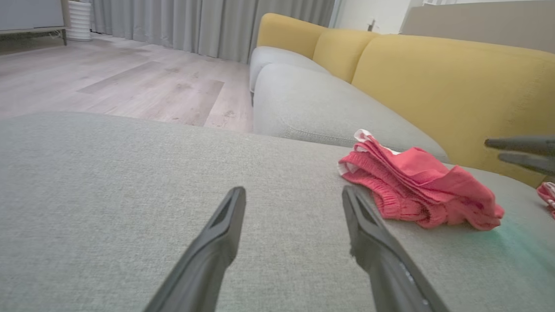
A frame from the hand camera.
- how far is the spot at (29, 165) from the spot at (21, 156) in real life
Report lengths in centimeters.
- 2.6cm.
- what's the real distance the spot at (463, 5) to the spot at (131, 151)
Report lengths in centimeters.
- 161.6cm.
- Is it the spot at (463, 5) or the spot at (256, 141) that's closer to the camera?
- The spot at (256, 141).
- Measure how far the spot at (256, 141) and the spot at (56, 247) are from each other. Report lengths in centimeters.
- 27.1cm.
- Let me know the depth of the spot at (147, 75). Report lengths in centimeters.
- 195.4cm.
